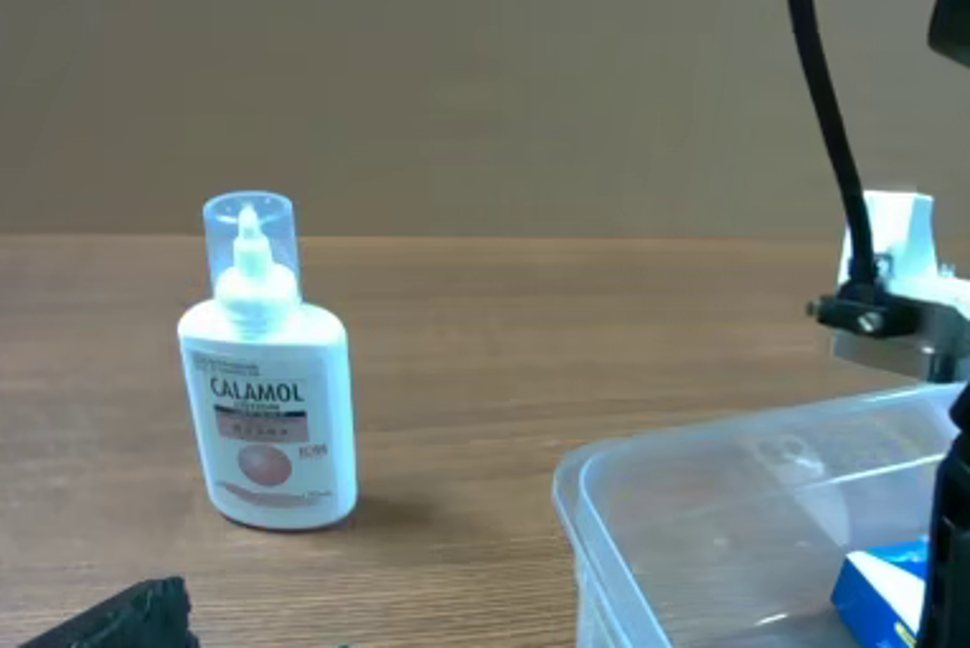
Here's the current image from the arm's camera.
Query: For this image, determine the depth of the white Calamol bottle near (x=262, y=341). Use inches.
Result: ~11.6 in
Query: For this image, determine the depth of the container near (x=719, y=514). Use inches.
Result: ~11.4 in
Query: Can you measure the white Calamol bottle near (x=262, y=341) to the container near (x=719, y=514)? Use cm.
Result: ~17.4 cm
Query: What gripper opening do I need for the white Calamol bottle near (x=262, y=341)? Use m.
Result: ~0.060 m
